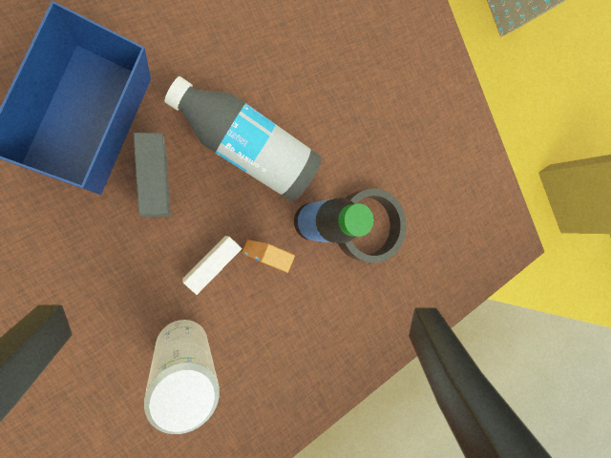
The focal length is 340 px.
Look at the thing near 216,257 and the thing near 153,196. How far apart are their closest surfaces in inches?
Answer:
2.2
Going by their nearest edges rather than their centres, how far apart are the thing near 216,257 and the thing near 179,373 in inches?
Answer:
1.3
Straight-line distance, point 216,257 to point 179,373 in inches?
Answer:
5.1
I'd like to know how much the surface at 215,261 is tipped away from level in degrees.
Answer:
1
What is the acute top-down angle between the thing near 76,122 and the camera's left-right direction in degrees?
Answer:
69
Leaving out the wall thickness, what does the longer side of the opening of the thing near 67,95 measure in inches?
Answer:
5.1
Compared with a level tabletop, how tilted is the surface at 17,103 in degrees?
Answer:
90
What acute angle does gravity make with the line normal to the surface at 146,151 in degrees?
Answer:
0
